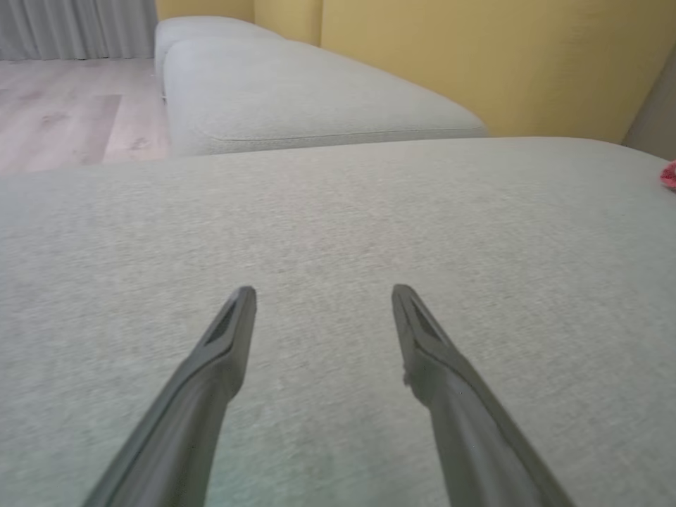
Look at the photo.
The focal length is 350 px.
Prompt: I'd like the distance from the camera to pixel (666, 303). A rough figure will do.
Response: 19 centimetres

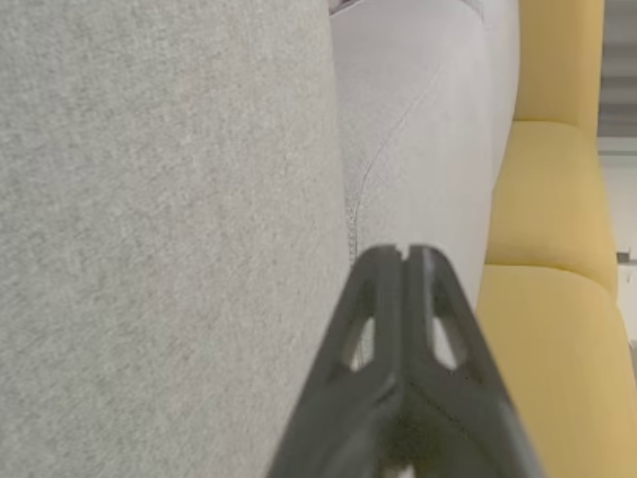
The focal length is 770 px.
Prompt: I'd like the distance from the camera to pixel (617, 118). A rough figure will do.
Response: 361 centimetres

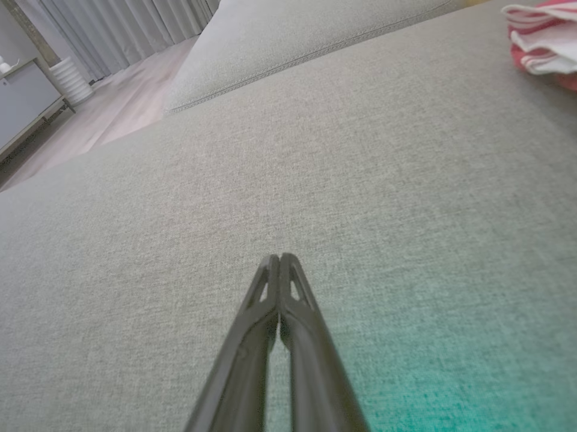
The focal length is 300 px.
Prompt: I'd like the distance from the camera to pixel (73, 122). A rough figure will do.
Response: 240 centimetres

